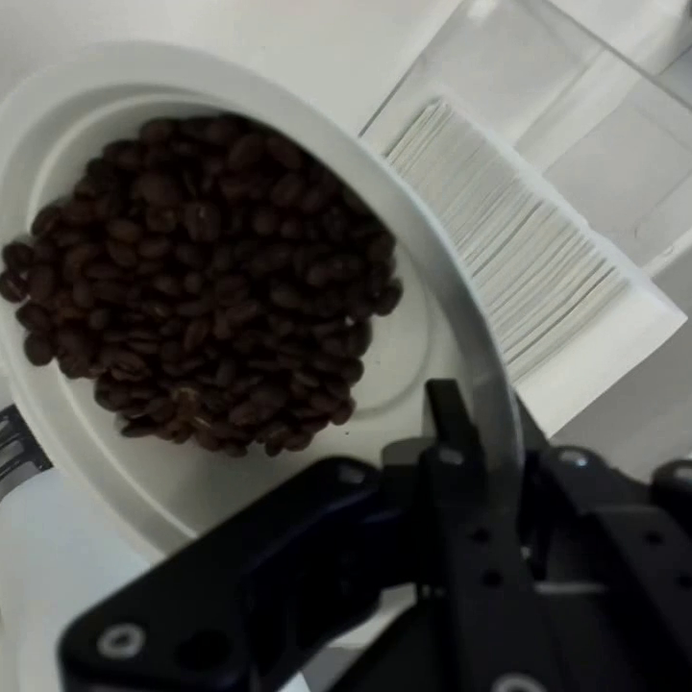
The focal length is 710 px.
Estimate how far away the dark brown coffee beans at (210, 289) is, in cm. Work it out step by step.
Actual span: about 9.0 cm
Edge pixels: (75, 183), (353, 401)
Span in pixels = sqrt((353 - 75)^2 + (401 - 183)^2) = 353 px
Depth = focal length * actual span / span in pixels = 710 * 9.0 / 353 = 18.1 cm
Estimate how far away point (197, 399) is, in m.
0.196
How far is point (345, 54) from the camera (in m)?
0.336
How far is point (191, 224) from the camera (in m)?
0.170
